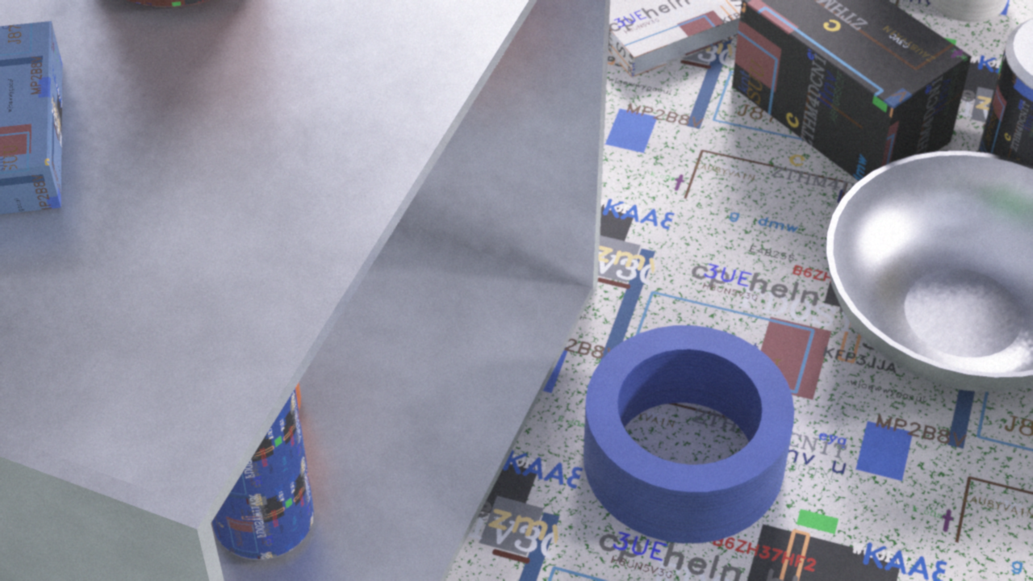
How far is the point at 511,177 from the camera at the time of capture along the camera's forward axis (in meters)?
1.05

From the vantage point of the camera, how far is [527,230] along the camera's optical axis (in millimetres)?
1078

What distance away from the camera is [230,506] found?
932 millimetres

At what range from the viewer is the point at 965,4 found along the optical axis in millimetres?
1239

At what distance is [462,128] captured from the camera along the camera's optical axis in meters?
1.04

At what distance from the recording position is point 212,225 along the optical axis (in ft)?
2.37

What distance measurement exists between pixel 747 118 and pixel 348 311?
29.5cm

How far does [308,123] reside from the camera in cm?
76.0

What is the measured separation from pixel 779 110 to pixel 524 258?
205 millimetres

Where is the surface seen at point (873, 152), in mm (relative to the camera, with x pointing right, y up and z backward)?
(215, 83, -1130)

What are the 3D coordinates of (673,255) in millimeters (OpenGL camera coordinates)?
(94, 21, -1118)

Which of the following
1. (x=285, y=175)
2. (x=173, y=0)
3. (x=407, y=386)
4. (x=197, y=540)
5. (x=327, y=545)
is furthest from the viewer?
(x=407, y=386)

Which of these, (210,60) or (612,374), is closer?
(210,60)

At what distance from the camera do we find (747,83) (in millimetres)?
1195

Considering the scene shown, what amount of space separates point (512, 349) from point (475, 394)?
0.04m

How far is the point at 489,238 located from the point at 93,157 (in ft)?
1.25

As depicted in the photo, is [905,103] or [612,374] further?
[905,103]

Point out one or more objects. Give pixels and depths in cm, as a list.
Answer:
- bowl (941, 267): 110.5 cm
